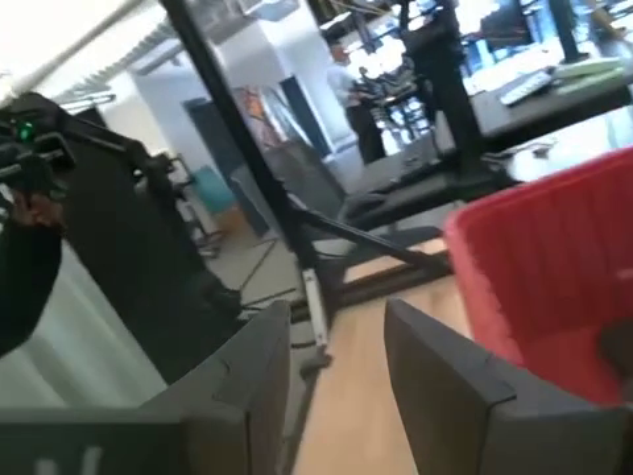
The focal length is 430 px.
Can you tell how far the surface at (160, 114) is from the camera?
It's about 5.332 meters away.
Can you tell how far the surface at (503, 116) is from the camera?
It's about 1.063 meters away.
Can you tell how far the surface at (343, 309) is from the camera?
It's about 0.874 meters away.
Can you tell how far the surface at (58, 37) is from the camera?
It's about 4.771 meters away.
Can you tell how far the surface at (613, 244) is from the camera?
It's about 0.518 meters away.
Can you tell how far the surface at (471, 420) is from the camera?
It's about 0.065 meters away.
